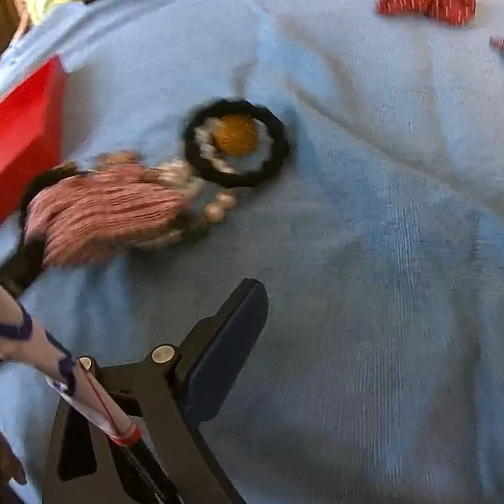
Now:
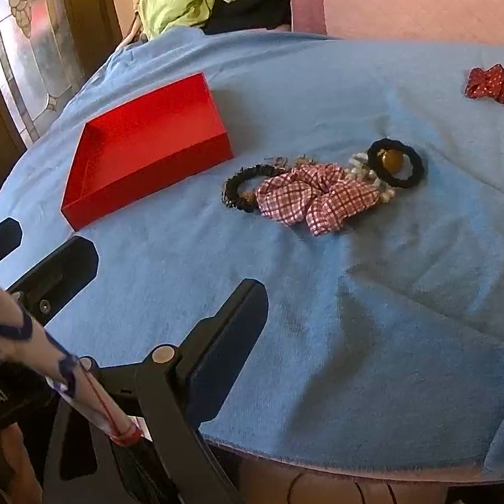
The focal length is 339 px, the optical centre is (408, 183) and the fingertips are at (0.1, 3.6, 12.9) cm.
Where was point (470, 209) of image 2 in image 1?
[372, 221]
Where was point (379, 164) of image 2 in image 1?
[198, 150]
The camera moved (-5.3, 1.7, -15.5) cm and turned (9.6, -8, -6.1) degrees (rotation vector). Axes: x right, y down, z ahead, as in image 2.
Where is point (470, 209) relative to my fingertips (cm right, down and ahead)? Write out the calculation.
Same point in image 1: (372, 221)
Lens distortion: small
Without the rotation = (372, 221) rotated by (-9.6, 8, 6.1) degrees = (412, 278)
Disparity in y = 278 - 209 = 69 px
Pixels from centre = 278 - 183 = 95 px
Depth = (focal length × move down - pixels from centre × move ahead) / disparity = (339 × 1.7 - 95 × (-15.5)) / 69 = (576.3 - (-1472.5)) / 69 = 2048.8 / 69 = 29.7 cm
Right of the camera = (x - centre x) × depth / focal length = (470 - 408) × 29.7 / 339 = 5.4 cm
Down from the camera = (y - centre y) × depth / focal length = (209 - 183) × 29.7 / 339 = 2.3 cm
Offset = (right, down, depth) - fingertips = (5.4, 2.3, 29.7) - (0.1, 3.6, 12.9) = (5.3, -1.3, 16.8) cm
If I closed now, would that point be between the fingertips? no
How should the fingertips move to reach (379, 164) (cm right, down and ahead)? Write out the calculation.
Same point in image 1: (198, 150)
Lens distortion: too large to triangulate
Depth ≈ 31.2 cm
Right of the camera = (x - centre x) × depth / focal length = (379 - 408) × 31.2 / 339 = -2.7 cm
Down from the camera = (y - centre y) × depth / focal length = (164 - 183) × 31.2 / 339 = -1.7 cm
Offset = (right, down, depth) - fingertips = (-2.7, -1.7, 31.2) - (0.1, 3.6, 12.9) = (-2.8, -5.3, 18.3) cm
If I closed now, would that point be between the fingertips? no
